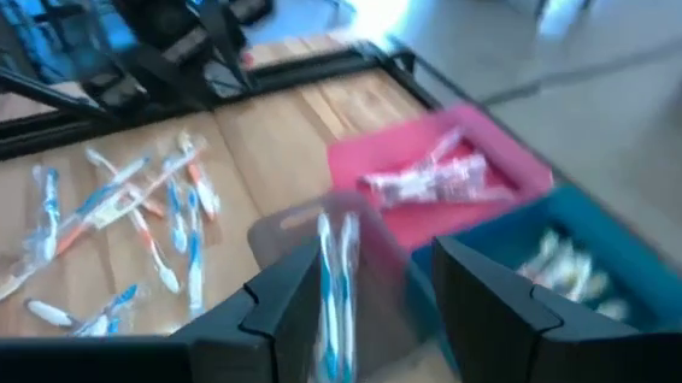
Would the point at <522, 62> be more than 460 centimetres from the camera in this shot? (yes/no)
no
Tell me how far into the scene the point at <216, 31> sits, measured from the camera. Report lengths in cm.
33.6 centimetres
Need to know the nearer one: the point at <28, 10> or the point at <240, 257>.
the point at <240, 257>
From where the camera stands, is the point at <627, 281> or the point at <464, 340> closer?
the point at <464, 340>
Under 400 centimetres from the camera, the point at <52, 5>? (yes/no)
yes
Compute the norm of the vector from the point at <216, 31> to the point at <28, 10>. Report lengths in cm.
270.5 centimetres
